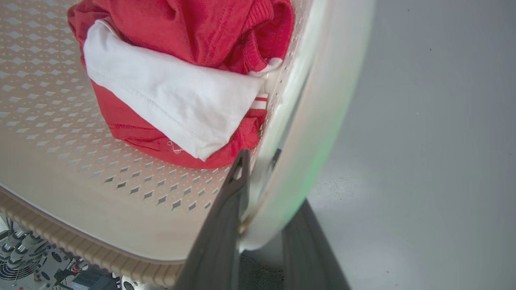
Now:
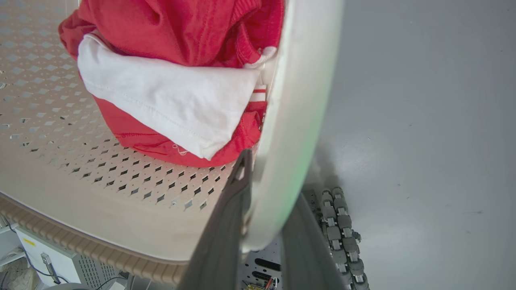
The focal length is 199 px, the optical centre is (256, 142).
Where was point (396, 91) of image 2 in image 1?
[398, 181]
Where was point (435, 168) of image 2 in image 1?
[430, 262]
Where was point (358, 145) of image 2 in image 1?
[352, 228]
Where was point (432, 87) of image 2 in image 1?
[438, 182]
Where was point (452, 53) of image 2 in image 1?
[463, 150]
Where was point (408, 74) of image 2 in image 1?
[414, 165]
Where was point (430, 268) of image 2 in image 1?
out of view
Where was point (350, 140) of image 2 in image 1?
[344, 222]
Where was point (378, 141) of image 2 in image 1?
[373, 228]
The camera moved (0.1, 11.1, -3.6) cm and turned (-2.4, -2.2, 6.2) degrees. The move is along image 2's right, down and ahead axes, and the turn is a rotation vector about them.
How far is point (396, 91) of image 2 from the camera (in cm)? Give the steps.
Match in image 1: (398, 181)
Lens distortion: small
Without the rotation = (398, 181) rotated by (2.4, 2.2, -6.2) degrees = (412, 157)
Parallax in y = 157 - 91 = 66 px
Pixels from centre = 157 - 142 = 15 px
Depth = (focal length * move down - pixels from centre * move ahead) / parallax = (199 * 11.1 - 15 * (-3.6)) / 66 = (2208.9 - (-54)) / 66 = 2262.9 / 66 = 34.3 cm
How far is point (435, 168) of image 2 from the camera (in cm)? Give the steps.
Match in image 1: (430, 262)
Lens distortion: too large to triangulate
Depth: about 35.7 cm
